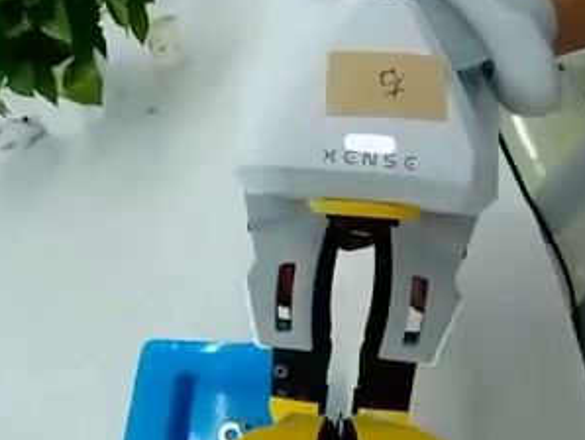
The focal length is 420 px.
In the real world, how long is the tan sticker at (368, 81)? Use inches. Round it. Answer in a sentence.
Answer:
My estimate is 1 inch.
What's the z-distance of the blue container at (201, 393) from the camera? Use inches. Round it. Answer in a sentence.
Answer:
It's roughly 12 inches from the lens.
